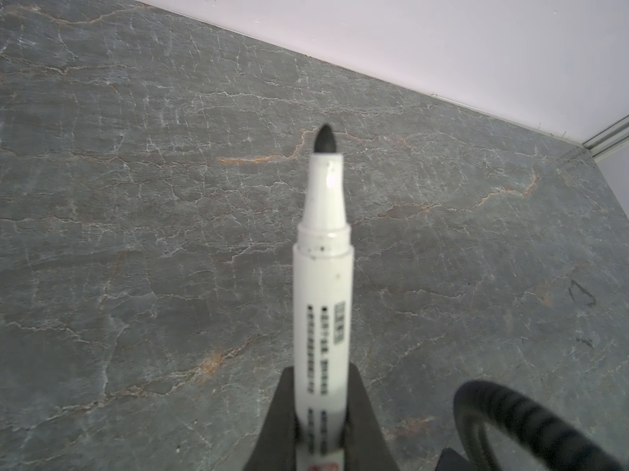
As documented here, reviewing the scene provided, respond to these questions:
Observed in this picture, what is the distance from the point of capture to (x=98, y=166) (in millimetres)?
217

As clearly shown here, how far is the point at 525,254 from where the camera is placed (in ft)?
1.135

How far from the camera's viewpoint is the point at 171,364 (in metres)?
0.181

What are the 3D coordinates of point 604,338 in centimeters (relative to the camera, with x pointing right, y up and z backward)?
(35.8, -11.9, -33.1)

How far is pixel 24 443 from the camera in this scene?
0.480ft

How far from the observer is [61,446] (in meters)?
0.150

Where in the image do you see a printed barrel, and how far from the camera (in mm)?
(323, 285), 58 mm

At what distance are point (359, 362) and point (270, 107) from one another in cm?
26.4

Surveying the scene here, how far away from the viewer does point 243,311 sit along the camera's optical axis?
209mm

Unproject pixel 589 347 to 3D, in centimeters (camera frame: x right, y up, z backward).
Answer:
(32.5, -12.4, -31.6)

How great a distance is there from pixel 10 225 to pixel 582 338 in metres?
0.559

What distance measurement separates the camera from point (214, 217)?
0.231 m

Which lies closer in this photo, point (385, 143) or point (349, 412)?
point (349, 412)

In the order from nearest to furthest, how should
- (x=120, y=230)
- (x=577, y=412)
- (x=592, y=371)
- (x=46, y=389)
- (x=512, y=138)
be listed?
(x=46, y=389)
(x=120, y=230)
(x=577, y=412)
(x=592, y=371)
(x=512, y=138)

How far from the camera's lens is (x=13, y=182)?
0.632 feet

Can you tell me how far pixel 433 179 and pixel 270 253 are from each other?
0.236 metres

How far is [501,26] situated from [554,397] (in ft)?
1.439

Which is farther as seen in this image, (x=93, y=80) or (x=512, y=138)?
(x=512, y=138)
